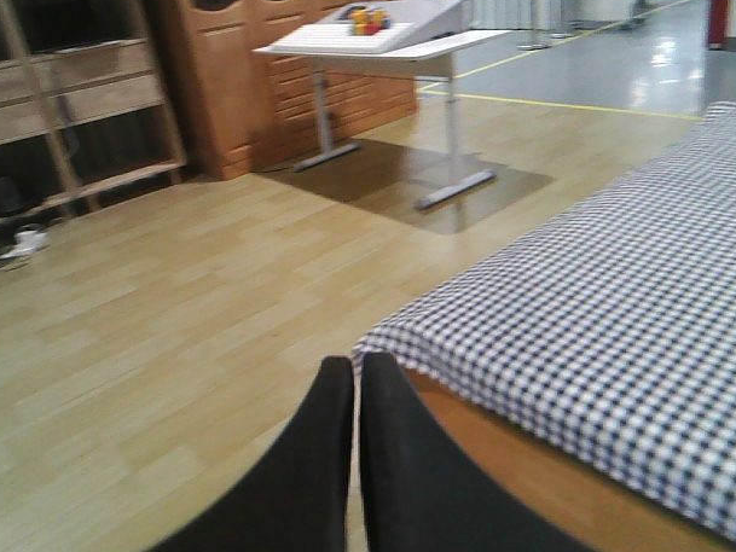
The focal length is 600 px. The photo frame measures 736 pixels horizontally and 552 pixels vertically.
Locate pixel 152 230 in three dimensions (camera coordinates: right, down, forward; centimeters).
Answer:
(-102.0, -21.8, 281.7)

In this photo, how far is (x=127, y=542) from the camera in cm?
127.8

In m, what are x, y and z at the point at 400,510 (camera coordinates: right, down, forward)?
(0.004, 0.026, 0.069)

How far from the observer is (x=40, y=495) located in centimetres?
142.2

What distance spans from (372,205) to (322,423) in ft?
8.885

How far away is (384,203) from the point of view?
2772 millimetres

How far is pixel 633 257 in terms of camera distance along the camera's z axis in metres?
1.036

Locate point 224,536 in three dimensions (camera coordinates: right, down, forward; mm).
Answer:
(-15, 27, 63)

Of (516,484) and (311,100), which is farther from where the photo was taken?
(311,100)

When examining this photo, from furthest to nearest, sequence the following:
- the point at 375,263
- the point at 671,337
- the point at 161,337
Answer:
1. the point at 375,263
2. the point at 161,337
3. the point at 671,337

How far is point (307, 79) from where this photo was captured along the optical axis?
353.2cm

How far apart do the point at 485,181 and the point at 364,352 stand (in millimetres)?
2006

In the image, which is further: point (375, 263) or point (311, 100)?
point (311, 100)

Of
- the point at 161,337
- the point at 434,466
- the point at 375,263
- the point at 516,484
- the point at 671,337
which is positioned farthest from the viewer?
the point at 375,263

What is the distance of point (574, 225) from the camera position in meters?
1.180

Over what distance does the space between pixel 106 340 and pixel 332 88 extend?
226.2cm

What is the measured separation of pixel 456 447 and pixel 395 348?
913 millimetres

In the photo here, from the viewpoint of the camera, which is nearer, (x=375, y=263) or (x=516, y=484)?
(x=516, y=484)

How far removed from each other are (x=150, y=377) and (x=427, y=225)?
1255mm

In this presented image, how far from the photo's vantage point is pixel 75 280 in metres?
2.432

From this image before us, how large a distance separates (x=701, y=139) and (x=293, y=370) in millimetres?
1250

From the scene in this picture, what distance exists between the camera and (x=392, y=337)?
0.987m

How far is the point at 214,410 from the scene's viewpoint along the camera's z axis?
1621 mm
